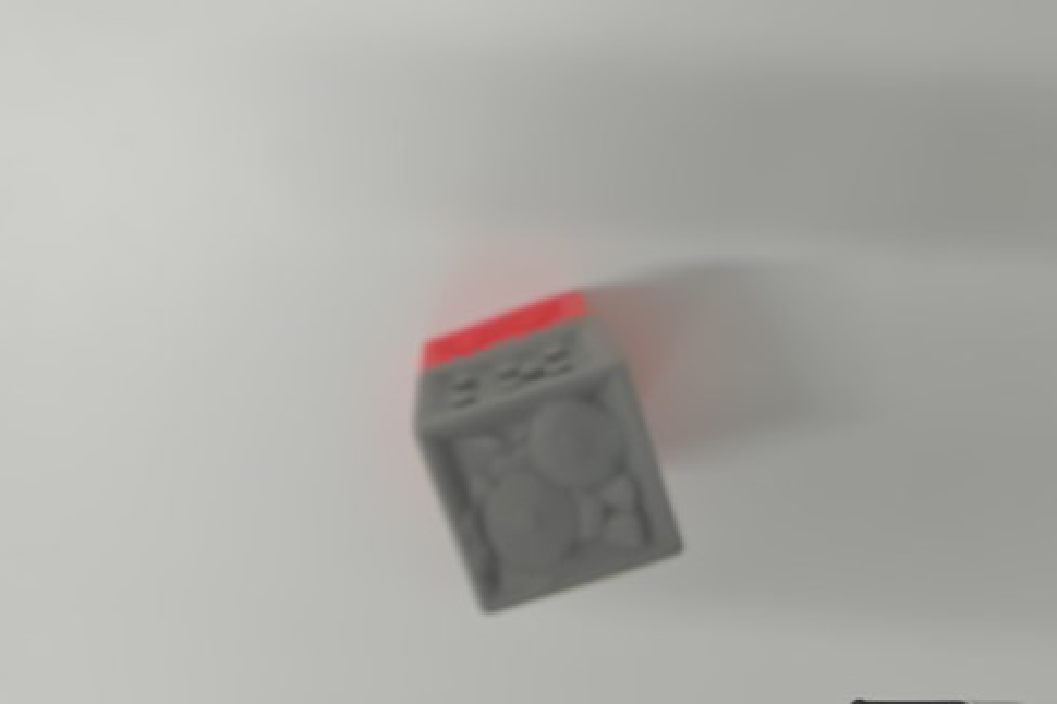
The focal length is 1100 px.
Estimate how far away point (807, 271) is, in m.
0.362
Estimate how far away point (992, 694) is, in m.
0.405
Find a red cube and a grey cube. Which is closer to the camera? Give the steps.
Red cube: at (508, 328), depth ≈ 35.1 cm
Grey cube: at (550, 478), depth ≈ 27.5 cm
Depths: 27.5 < 35.1
Closer to the camera: grey cube
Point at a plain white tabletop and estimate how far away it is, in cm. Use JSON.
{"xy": [59, 343], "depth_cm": 37.8}
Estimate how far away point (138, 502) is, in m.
0.395
